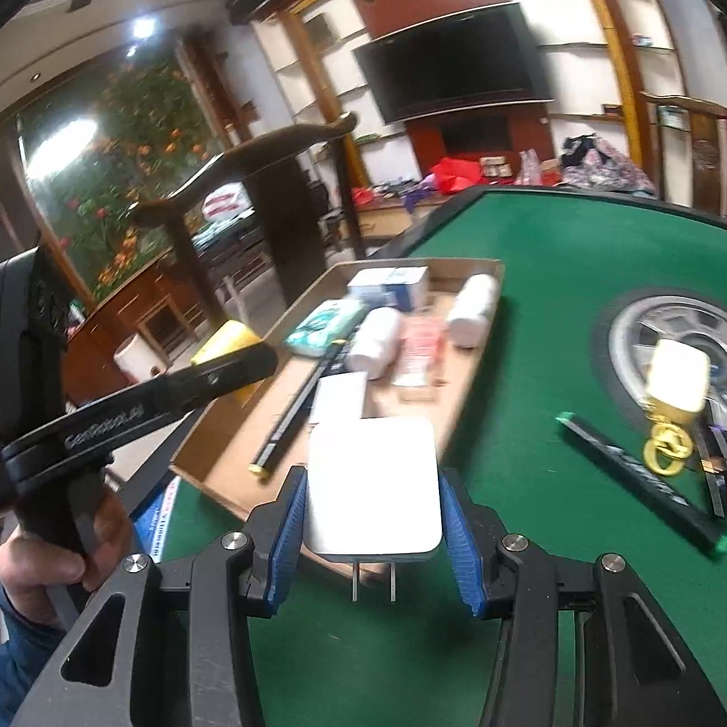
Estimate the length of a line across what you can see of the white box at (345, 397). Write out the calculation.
True span ~ 4.0 cm
Edges: (312, 402), (366, 394)
Span in the image = sqrt((366 - 312)**2 + (402 - 394)**2) = 55 px
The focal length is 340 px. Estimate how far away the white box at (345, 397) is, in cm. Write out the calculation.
Depth = focal length * true span / span in the image = 340 * 4.0 / 55 = 24.7 cm
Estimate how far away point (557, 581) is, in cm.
6.3
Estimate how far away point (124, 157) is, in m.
1.75
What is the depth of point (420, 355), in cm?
28.0
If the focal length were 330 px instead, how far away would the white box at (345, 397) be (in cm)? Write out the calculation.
Depth = focal length * true span / span in the image = 330 * 4.0 / 55 = 24.0 cm
